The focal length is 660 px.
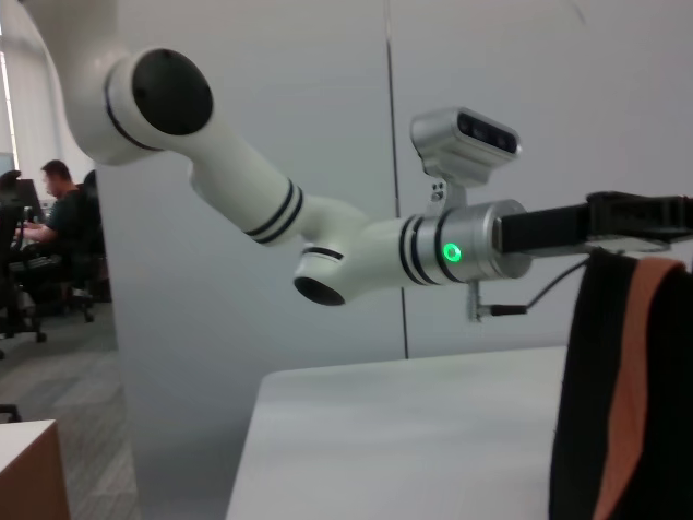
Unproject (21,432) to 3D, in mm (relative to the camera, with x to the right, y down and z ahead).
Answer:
(-657, 348, 1354)

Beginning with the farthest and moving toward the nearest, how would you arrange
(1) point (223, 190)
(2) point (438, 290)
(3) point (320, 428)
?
(2) point (438, 290)
(3) point (320, 428)
(1) point (223, 190)

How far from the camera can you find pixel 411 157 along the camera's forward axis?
830mm

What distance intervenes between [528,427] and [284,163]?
1.401 ft

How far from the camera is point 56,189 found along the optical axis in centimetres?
446.5

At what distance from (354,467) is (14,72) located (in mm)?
5038

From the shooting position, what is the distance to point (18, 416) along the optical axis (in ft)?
9.076

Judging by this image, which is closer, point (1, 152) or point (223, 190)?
point (223, 190)

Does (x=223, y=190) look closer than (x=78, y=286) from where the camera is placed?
Yes

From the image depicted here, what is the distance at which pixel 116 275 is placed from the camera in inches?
33.88

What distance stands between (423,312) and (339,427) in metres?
0.253

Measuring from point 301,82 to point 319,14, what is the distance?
0.081m

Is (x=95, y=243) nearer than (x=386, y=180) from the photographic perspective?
No

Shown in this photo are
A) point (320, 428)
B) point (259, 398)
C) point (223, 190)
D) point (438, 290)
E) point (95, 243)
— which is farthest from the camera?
point (95, 243)

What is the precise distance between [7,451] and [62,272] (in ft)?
10.790

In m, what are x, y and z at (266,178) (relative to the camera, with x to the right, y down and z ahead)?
(-0.062, -0.063, 0.514)

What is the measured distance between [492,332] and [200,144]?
533 mm

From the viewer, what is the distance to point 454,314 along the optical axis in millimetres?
869

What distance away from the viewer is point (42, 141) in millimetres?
4929

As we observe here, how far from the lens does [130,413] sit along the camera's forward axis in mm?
893

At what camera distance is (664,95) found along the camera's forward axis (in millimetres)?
822

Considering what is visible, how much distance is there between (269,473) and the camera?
1.902 ft

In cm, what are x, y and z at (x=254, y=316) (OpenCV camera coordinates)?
(-12.1, 7.4, 87.1)
